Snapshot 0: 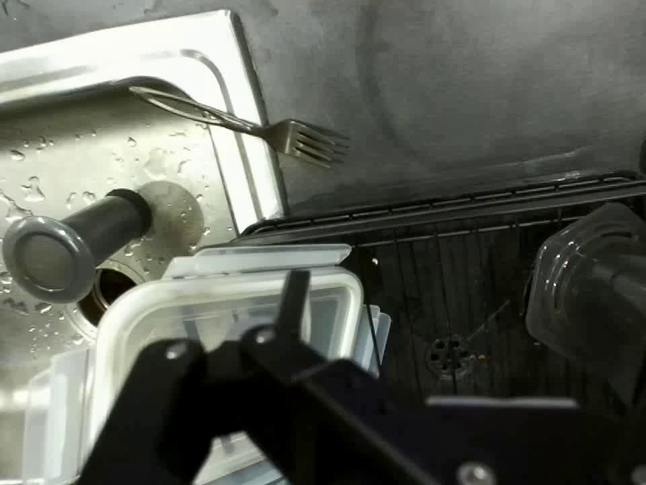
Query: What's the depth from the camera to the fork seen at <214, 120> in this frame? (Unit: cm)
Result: about 37.6 cm
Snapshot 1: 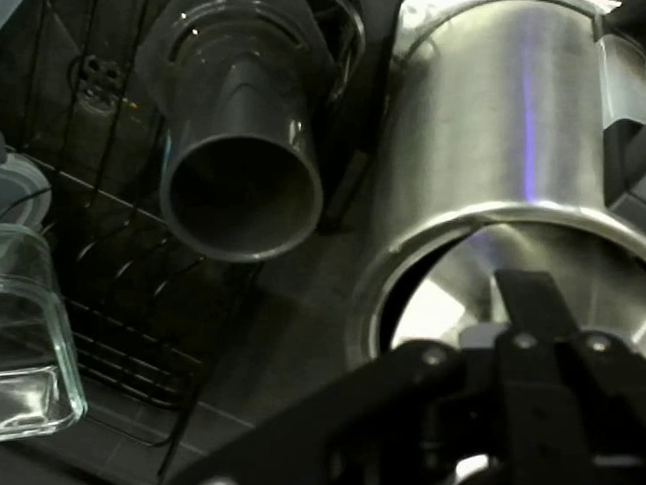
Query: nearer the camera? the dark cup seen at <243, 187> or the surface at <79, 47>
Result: the dark cup seen at <243, 187>
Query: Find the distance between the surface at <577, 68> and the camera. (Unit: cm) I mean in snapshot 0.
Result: about 32.3 cm
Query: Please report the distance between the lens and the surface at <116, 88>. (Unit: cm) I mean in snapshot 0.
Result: about 38.8 cm
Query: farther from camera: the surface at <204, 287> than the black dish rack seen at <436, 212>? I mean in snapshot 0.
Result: no
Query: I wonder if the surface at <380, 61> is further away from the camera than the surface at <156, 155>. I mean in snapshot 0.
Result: no
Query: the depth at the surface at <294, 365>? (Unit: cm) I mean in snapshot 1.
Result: about 54.8 cm
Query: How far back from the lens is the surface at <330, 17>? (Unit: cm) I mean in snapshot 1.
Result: about 34.4 cm
